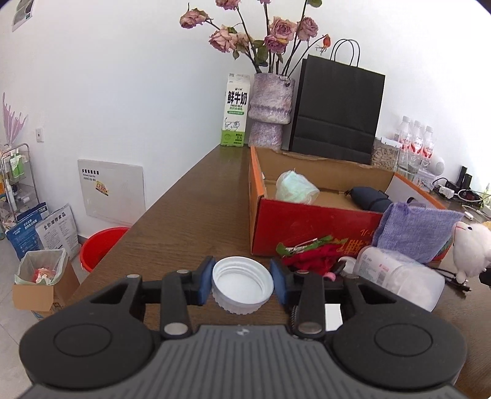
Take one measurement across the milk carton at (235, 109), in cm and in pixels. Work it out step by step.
Actual size: about 6.9 cm
Endpoints: (224, 109), (247, 111)
Apparent size = sqrt((247 - 224)^2 + (111 - 109)^2) = 23 px
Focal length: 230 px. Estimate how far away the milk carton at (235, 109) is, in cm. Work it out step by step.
Depth = focal length * actual size / apparent size = 230 * 6.9 / 23 = 69.0 cm
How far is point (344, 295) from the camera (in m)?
0.09
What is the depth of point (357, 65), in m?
0.60
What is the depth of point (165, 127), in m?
0.81
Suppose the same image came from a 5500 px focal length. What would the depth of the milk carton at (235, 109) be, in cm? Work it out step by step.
Depth = focal length * actual size / apparent size = 5500 * 6.9 / 23 = 1650.0 cm
